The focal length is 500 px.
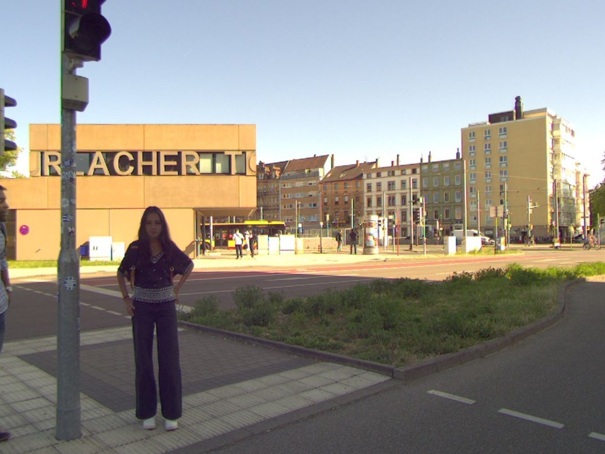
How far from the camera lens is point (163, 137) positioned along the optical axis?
2809cm

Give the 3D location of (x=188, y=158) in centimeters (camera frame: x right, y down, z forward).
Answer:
(-663, -382, 2835)

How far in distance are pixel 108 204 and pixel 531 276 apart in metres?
21.9

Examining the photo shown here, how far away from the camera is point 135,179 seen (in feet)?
91.4

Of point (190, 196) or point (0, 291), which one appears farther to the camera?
point (190, 196)

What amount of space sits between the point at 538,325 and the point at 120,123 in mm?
25207

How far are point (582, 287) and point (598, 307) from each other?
3.71 metres

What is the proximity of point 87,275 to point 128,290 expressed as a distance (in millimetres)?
13105

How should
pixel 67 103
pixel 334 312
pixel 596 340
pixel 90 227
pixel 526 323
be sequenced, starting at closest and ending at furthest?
pixel 67 103 → pixel 596 340 → pixel 526 323 → pixel 334 312 → pixel 90 227

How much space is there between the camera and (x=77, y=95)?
3.47m

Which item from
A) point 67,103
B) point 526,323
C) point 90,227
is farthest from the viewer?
point 90,227

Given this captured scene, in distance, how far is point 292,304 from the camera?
9039 mm

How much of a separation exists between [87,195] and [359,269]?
1656cm

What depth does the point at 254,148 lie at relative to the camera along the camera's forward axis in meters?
29.0

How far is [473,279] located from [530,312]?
6299mm

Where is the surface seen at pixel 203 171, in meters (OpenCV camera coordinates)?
(-5.75, -3.06, 28.43)

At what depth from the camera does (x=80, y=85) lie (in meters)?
3.51

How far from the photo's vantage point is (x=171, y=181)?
28149mm

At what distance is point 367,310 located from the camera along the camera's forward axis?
7209 millimetres

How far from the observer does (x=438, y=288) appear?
1180 centimetres

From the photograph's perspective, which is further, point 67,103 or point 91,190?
point 91,190

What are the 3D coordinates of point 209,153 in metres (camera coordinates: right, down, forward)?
(-5.45, -4.07, 28.76)

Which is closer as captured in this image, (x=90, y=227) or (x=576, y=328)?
(x=576, y=328)
